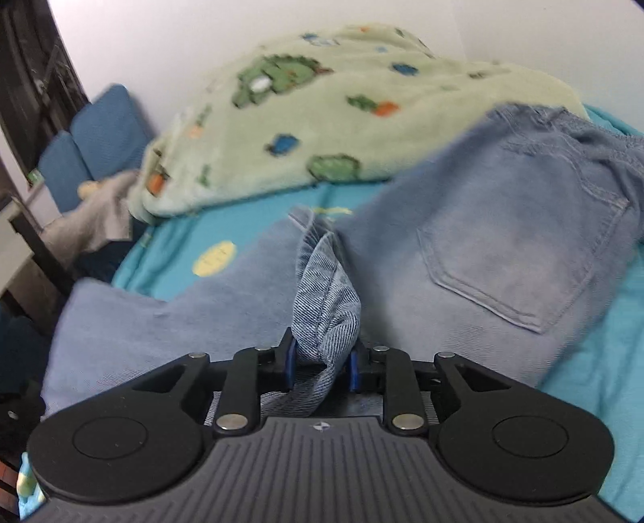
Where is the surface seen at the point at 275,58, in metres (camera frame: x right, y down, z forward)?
(-0.104, -0.428, 0.522)

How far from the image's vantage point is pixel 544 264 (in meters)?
0.15

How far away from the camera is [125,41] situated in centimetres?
73.8

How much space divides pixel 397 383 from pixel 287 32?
43.61 inches

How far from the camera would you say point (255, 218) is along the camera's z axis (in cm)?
42.1

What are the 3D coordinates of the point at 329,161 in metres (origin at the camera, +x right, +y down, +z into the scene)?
(0.006, -0.140, 0.402)

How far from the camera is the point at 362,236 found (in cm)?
23.9

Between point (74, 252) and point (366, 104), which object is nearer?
point (366, 104)

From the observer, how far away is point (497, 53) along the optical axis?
64.0 cm

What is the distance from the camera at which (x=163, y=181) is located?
54.0 cm

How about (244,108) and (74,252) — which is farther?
(74,252)

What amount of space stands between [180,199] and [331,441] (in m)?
0.57

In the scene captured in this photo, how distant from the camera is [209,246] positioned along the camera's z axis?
41.7cm

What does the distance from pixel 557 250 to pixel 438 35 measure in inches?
41.93

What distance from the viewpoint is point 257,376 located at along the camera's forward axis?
0.08 meters

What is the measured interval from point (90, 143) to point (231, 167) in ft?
3.24

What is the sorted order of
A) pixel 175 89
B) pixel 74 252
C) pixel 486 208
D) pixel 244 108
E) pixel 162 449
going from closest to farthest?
1. pixel 162 449
2. pixel 486 208
3. pixel 244 108
4. pixel 74 252
5. pixel 175 89

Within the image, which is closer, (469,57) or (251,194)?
(251,194)

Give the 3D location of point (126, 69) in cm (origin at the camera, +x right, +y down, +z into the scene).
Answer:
(-78.7, -76.9, 81.7)

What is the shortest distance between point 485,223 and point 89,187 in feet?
4.41

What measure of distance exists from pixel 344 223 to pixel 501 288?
0.14 metres

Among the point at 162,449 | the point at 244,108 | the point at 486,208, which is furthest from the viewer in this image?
the point at 244,108

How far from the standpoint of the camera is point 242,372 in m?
0.08
